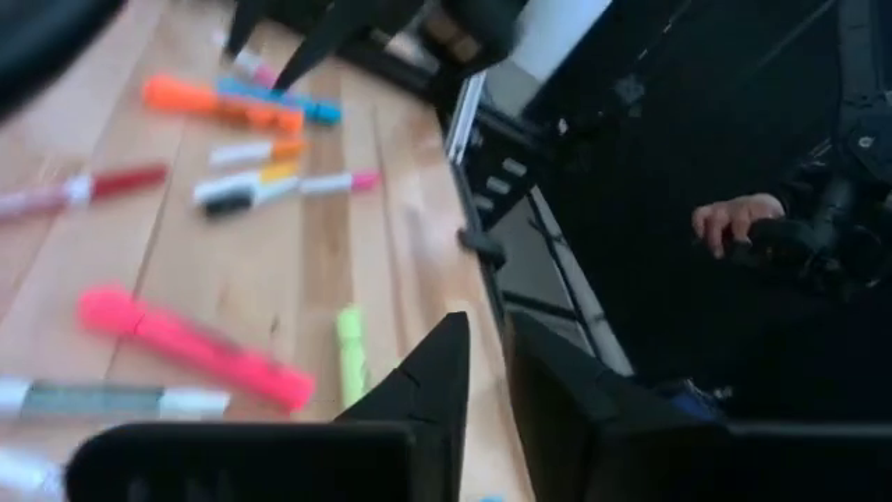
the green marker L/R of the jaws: Left.
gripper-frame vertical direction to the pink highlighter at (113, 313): Down.
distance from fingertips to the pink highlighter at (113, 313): 21 cm.
